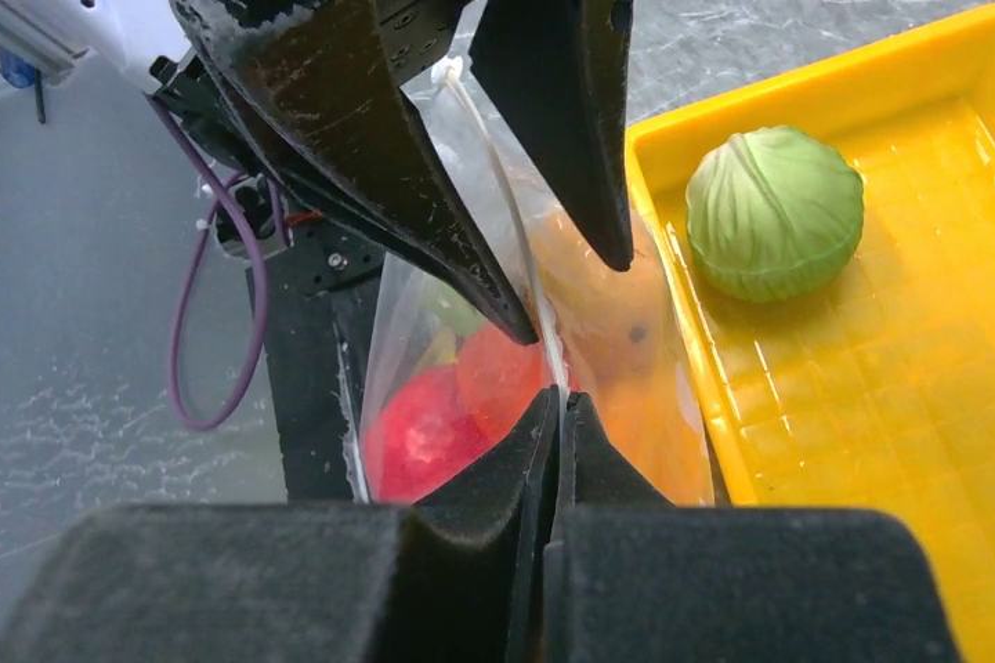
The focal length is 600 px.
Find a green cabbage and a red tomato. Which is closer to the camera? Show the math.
Green cabbage: pixel (773, 192), depth: about 30.6 cm
Red tomato: pixel (427, 441), depth: about 20.7 cm
Depths: 20.7 < 30.6
Answer: red tomato
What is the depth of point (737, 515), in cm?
3.3
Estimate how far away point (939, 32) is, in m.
0.345
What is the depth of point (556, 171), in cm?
17.0
